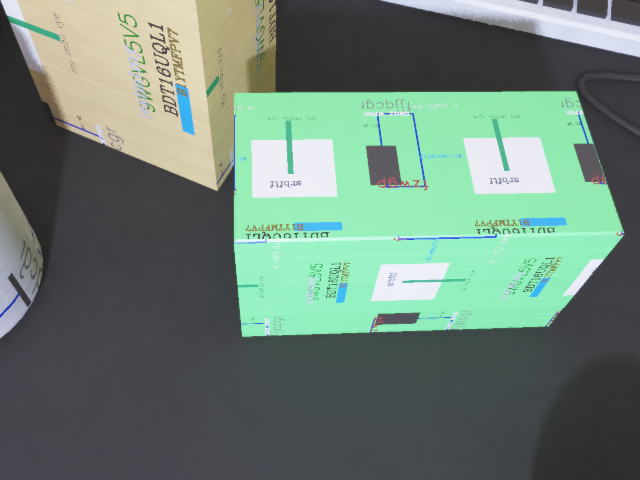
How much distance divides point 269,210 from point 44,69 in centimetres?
14.3

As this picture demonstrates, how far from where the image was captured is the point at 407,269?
0.811 ft

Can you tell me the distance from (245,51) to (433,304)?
5.13 inches

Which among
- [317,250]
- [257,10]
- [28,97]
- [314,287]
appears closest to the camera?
[317,250]

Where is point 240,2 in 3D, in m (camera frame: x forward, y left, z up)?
(0.267, 0.031, 0.091)

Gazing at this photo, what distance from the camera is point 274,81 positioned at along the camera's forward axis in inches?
13.50

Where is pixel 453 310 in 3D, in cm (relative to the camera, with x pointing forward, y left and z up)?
(28.0, -5.4, -2.8)

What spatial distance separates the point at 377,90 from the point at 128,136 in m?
0.131

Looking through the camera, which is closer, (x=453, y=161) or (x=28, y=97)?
(x=453, y=161)

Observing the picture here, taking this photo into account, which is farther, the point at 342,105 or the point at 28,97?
the point at 28,97

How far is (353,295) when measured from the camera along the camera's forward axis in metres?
0.262

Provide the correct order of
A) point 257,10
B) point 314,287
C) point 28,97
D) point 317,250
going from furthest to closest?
point 28,97 → point 257,10 → point 314,287 → point 317,250

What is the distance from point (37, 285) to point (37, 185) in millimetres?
58

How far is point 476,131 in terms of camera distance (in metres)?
0.254

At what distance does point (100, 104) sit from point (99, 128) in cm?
2.0

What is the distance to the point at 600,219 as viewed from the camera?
23.7 centimetres

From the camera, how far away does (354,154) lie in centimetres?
24.5

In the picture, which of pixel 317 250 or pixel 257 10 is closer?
pixel 317 250

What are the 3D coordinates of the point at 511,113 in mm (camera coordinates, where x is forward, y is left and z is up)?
(260, -71, 47)

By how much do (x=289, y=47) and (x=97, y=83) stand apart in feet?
0.394

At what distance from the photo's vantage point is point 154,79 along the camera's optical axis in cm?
27.7

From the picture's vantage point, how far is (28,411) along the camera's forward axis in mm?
269

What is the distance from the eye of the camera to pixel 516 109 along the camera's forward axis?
0.261 m
